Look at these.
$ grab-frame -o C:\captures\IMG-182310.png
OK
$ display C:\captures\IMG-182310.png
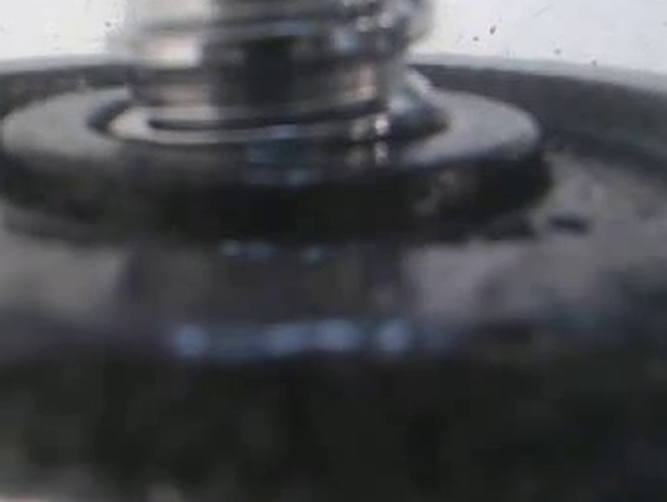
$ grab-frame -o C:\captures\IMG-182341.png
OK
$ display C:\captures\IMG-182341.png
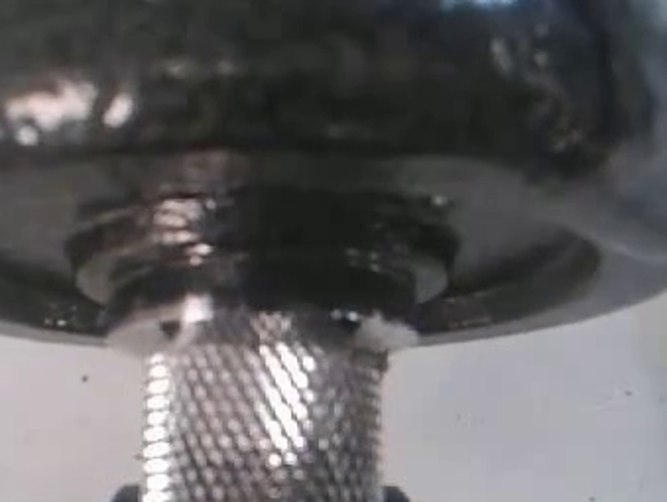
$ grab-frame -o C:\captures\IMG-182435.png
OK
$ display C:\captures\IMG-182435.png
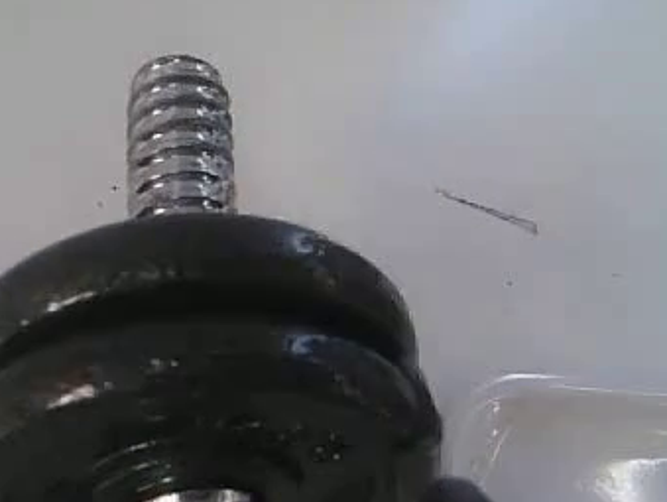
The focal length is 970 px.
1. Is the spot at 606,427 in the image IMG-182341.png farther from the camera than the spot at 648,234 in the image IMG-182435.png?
no
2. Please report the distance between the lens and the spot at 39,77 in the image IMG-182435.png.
approximately 28.2 cm
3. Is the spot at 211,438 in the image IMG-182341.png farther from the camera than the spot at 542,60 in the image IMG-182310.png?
no
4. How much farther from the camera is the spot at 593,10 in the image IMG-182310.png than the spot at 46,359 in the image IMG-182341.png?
3.8 cm
